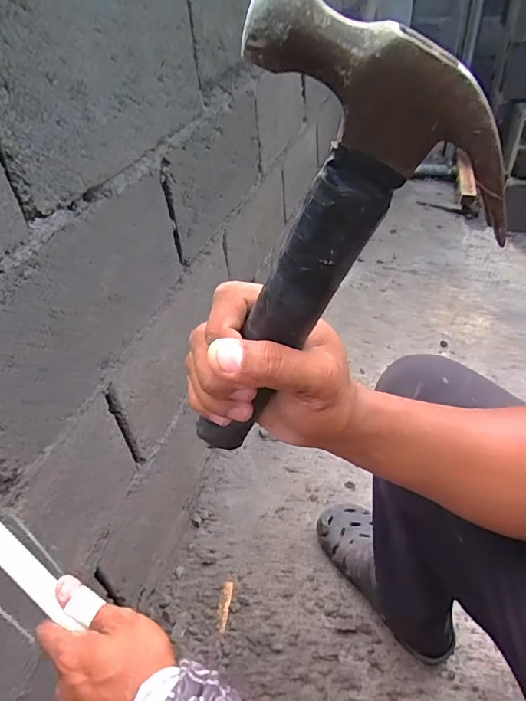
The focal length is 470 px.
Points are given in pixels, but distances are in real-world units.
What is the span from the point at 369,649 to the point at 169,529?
1.269ft

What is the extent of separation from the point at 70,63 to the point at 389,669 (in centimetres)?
91.0

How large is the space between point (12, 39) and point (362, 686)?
0.91 meters

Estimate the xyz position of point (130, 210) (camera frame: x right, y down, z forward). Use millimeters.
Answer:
(-165, -176, 588)

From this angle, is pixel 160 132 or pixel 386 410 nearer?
pixel 386 410

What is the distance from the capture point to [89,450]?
595 millimetres

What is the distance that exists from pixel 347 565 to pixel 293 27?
82.9 centimetres

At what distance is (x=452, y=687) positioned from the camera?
71.7 cm

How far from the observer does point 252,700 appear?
2.375 ft

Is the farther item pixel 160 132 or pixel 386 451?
pixel 160 132

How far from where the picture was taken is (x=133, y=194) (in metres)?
0.58

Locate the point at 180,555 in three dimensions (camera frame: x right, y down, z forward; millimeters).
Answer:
(-153, 382, 897)

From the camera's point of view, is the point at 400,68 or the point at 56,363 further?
the point at 56,363

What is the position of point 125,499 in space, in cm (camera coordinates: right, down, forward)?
(-19.8, 21.5, 69.3)

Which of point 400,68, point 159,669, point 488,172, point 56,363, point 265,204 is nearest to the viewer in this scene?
point 400,68

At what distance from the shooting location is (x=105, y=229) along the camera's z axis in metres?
0.55

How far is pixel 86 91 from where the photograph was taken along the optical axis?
1.561 ft

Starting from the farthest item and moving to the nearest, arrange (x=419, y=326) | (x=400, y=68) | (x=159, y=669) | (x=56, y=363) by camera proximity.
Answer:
(x=419, y=326) → (x=56, y=363) → (x=159, y=669) → (x=400, y=68)

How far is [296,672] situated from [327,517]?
239 mm

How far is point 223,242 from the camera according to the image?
0.91 meters

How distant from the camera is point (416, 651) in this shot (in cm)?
74.6

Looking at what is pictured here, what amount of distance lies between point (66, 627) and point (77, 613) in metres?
0.02

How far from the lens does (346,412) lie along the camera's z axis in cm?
27.8
